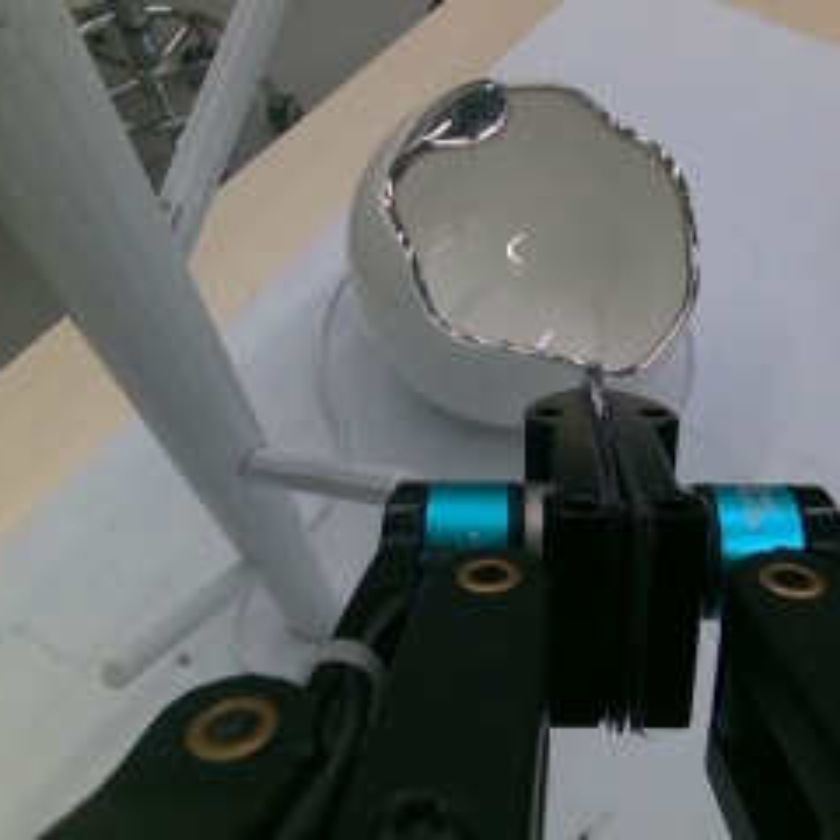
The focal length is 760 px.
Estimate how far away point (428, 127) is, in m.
0.252
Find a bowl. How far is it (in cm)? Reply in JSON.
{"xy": [481, 376], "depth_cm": 25.6}
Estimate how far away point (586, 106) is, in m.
0.300
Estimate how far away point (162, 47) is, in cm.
127.8
